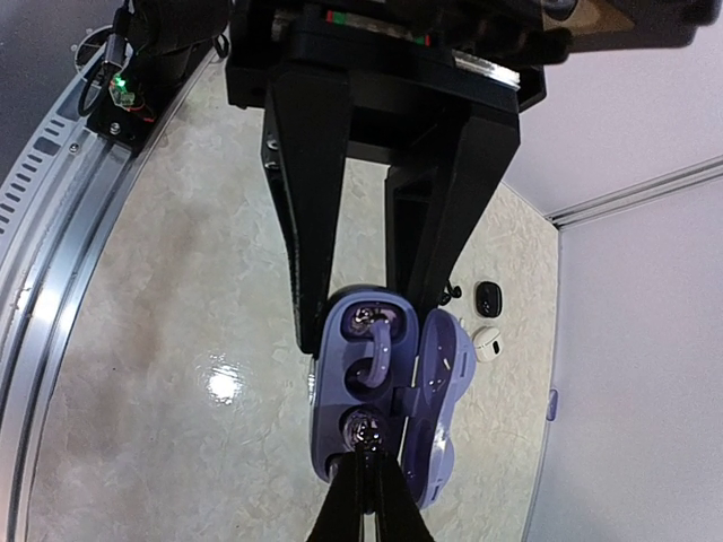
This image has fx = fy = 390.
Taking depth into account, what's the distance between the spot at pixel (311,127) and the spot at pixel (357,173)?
15.7 inches
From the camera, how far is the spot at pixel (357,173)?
18.8 inches
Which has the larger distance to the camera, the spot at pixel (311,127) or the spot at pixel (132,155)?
The spot at pixel (132,155)
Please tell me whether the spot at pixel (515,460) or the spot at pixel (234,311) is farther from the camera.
The spot at pixel (515,460)
